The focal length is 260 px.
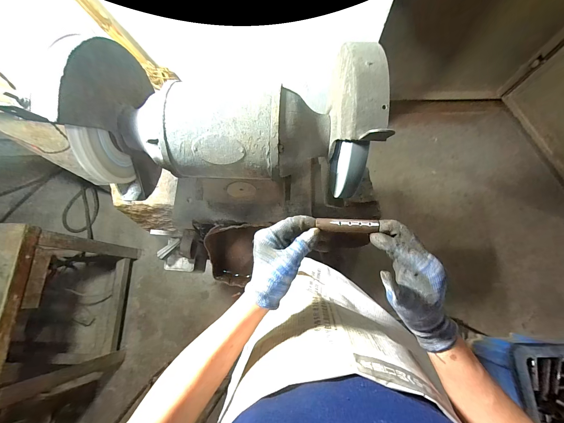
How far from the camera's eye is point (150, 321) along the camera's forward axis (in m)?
1.339

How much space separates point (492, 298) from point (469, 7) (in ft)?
4.529

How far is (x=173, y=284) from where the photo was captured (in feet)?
4.459

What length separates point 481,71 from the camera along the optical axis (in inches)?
54.84

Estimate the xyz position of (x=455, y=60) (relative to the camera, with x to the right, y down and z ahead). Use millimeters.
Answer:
(908, -786, 1376)

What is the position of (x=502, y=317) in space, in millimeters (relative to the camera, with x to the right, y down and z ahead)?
(1064, 512, 1272)

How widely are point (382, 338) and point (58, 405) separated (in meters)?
1.477

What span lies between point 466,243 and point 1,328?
5.994 feet

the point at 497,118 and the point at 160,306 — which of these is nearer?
the point at 160,306

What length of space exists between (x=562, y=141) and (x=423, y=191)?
0.730m

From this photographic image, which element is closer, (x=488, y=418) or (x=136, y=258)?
(x=488, y=418)

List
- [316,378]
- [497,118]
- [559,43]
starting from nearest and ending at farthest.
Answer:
[316,378] < [559,43] < [497,118]

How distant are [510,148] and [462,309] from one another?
926 mm

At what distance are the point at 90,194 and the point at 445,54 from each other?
2045 millimetres

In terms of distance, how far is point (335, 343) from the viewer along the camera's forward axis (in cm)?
31.4

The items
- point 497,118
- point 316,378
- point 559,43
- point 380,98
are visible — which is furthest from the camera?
point 497,118

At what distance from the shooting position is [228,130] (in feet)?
1.281

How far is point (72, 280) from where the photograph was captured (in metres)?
1.339

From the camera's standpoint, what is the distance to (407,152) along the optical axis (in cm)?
154.8

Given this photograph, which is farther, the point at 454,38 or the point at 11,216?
the point at 11,216

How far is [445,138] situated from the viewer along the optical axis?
149.0cm

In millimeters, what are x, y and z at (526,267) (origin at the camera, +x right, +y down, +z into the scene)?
(1194, 276, 1289)

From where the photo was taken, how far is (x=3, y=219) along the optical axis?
59.23 inches
